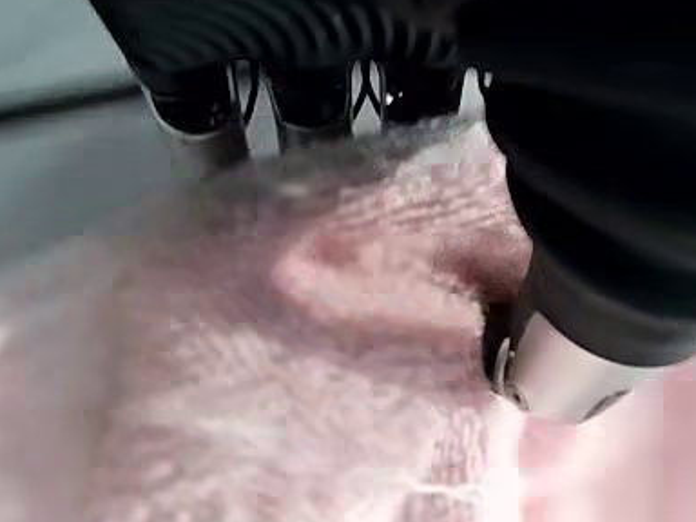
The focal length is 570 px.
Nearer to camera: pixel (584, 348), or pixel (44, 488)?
pixel (584, 348)
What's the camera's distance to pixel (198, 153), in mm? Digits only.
140
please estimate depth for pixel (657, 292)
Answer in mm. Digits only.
67
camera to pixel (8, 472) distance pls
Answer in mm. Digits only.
140
